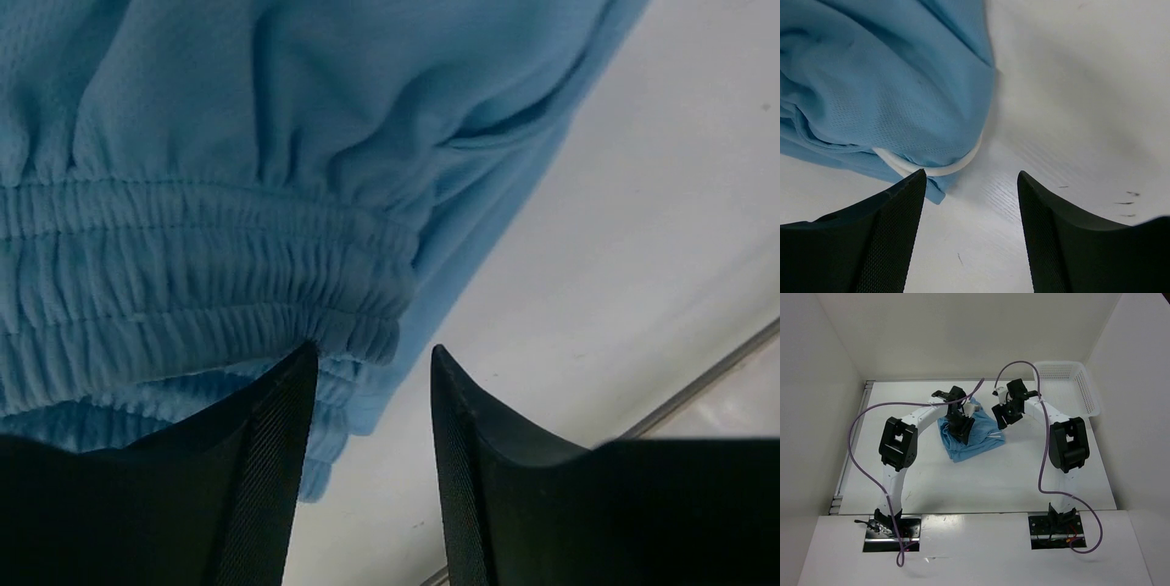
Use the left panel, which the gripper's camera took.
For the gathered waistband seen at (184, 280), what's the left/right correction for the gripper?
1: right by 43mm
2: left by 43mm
2
